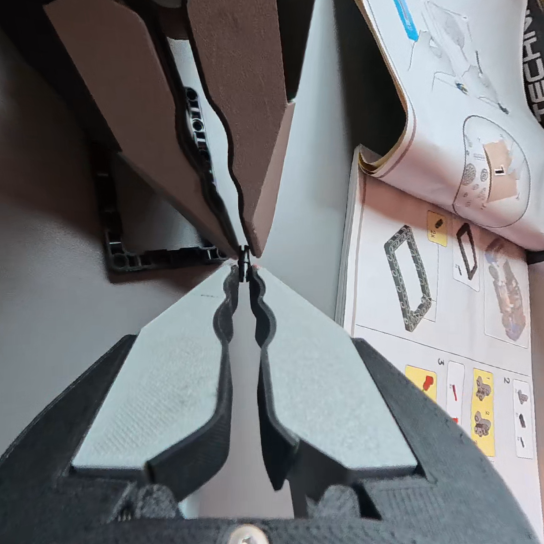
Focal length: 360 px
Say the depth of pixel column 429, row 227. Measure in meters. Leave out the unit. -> 0.261
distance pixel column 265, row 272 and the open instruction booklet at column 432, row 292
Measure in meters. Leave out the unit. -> 0.162
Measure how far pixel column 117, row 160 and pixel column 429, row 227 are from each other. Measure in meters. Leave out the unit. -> 0.206
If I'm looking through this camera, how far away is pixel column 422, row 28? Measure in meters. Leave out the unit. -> 0.284
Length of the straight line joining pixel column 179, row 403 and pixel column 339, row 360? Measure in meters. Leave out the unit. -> 0.040
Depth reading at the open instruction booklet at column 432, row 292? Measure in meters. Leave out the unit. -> 0.246
